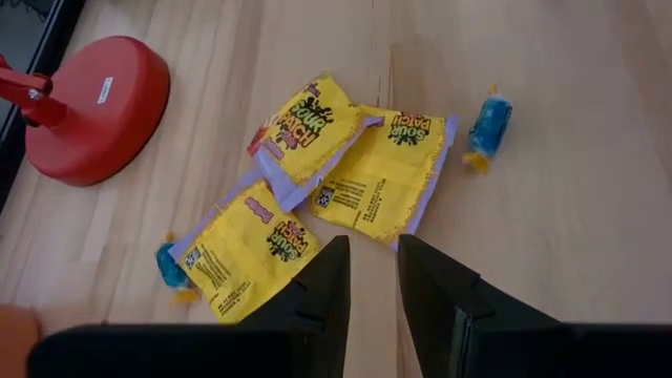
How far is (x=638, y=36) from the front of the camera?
0.589ft

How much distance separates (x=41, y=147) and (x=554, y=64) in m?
0.398

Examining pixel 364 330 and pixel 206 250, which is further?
pixel 206 250

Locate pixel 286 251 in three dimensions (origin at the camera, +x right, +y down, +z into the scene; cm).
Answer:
(-3.1, 3.5, 20.1)

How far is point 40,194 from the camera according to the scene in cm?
31.8

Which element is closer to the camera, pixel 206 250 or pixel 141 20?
pixel 206 250

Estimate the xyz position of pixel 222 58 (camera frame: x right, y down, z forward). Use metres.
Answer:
(-0.100, -0.116, 0.293)

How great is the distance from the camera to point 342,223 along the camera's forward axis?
195mm

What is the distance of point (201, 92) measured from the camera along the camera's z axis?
11.30 inches

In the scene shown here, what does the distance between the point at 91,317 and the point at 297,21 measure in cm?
27.5

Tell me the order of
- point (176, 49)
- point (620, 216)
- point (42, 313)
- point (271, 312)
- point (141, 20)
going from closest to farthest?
point (271, 312) → point (620, 216) → point (42, 313) → point (176, 49) → point (141, 20)

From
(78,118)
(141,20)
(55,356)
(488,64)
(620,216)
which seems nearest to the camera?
(55,356)

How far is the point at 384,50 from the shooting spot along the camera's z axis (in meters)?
0.234

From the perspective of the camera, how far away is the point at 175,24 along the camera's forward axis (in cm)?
33.7

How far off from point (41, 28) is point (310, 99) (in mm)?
411

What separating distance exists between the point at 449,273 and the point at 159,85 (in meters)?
0.305

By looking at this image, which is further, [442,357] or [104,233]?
[104,233]

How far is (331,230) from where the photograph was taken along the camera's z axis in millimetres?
202

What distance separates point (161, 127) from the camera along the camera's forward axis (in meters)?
0.289

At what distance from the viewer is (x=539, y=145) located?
178mm

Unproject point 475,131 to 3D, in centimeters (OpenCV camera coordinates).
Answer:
(7.3, -3.2, 18.1)

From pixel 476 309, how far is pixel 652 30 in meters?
0.212

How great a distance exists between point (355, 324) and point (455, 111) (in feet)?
0.440
